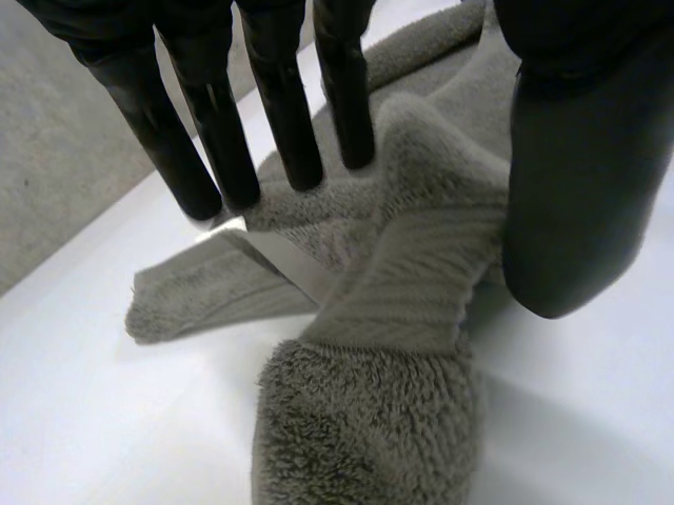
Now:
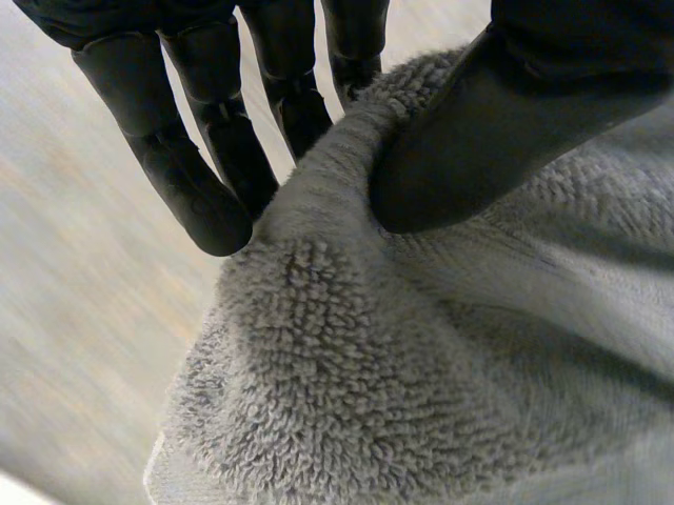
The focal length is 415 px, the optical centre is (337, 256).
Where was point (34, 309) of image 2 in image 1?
out of view
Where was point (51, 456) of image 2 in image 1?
out of view
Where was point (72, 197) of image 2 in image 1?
out of view
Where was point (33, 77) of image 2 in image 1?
out of view
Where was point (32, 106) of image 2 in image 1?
out of view
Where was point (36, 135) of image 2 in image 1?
out of view
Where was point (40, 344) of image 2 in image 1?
out of view
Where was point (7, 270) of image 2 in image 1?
out of view
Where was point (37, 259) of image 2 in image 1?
out of view
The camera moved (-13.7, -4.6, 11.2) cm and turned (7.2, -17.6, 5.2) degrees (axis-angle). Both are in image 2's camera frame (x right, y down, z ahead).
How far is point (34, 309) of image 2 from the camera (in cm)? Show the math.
Same point in image 1: out of view, so can't triangulate
Depth by eye ≈ 50.3 cm
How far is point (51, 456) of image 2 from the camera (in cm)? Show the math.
Same point in image 1: out of view, so can't triangulate
Depth by eye ≈ 51.8 cm
